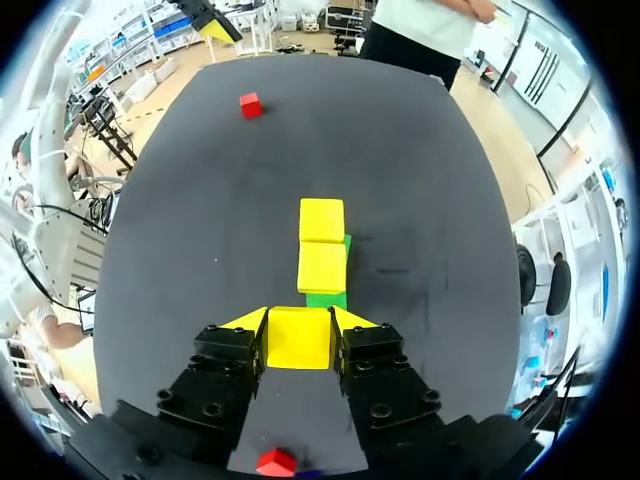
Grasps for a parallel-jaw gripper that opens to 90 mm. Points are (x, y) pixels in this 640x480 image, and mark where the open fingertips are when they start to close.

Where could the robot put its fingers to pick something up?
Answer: [[285, 254], [352, 255]]

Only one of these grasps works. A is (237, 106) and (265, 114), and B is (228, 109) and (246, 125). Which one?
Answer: A

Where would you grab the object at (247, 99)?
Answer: [[237, 112], [266, 105]]

